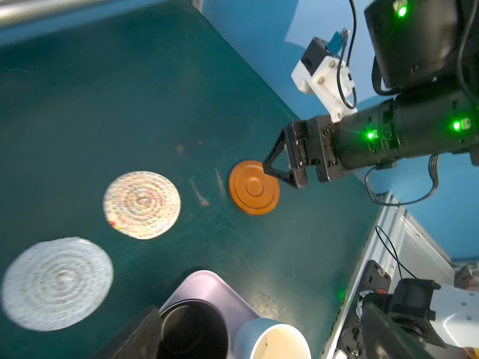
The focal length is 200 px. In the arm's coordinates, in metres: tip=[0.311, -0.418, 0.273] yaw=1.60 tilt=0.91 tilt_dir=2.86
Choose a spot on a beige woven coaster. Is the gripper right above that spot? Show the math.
Beige woven coaster: at (142, 205)
Where the gripper would land: (197, 294)
Gap right in the picture: about -0.097 m
Gap up in the picture: about 0.122 m
Picture right, in the arm's axes = (cos(yaw), sin(yaw)) = (cos(1.60), sin(1.60)) = (-0.029, 1.000)
Picture up, in the arm's axes = (-sin(yaw), cos(yaw)) = (-1.000, -0.029)
Move = gap right * picture right + gap up * picture up = -0.097 * (-0.029, 1.000) + 0.122 * (-1.000, -0.029) = (-0.119, -0.101) m
New position = tip + move = (0.311, -0.418) + (-0.119, -0.101) = (0.192, -0.519) m
Length of the move = sqrt((-0.119)^2 + (-0.101)^2) = 0.156 m
Lined up (within 0.02 m)? 0.156 >= 0.02, so no
